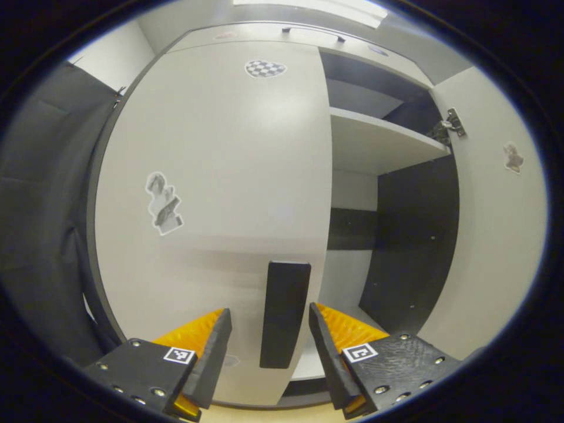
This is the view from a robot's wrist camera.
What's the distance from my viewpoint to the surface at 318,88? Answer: 17 cm
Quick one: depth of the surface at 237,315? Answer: 16 cm
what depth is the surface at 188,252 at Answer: 16 cm
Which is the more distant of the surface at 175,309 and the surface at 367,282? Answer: the surface at 367,282
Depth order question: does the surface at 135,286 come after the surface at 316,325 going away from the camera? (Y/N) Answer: Y
